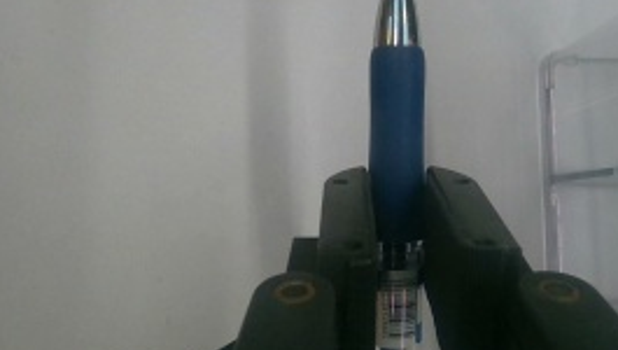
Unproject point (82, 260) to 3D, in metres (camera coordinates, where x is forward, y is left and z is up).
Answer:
(0.146, 0.063, -0.024)

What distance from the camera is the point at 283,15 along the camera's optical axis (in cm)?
16.0

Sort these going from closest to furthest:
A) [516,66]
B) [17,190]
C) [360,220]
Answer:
1. [360,220]
2. [17,190]
3. [516,66]

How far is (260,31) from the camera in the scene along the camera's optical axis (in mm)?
158

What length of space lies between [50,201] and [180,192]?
0.035m

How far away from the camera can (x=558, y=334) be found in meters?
0.054

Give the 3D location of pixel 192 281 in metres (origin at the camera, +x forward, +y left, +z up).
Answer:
(0.149, 0.033, -0.031)

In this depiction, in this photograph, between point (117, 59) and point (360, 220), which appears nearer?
point (360, 220)

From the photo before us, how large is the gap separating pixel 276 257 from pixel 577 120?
0.111 meters

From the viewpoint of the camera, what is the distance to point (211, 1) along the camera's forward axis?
0.158 m

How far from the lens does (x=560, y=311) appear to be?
0.191 ft

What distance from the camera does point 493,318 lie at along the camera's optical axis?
0.066 metres

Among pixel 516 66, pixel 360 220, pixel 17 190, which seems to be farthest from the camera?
pixel 516 66

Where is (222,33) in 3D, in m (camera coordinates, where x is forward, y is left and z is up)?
(0.157, 0.026, 0.043)

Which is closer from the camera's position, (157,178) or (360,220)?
(360,220)

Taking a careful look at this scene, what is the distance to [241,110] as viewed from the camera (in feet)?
0.510

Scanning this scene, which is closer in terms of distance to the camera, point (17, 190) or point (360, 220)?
point (360, 220)

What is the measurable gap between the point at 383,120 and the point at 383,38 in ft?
0.046

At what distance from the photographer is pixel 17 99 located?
0.149 m

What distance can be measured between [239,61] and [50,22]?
0.055 metres

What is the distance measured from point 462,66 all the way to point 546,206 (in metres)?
0.054

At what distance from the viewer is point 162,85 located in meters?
0.154

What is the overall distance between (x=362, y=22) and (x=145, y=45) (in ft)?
0.220
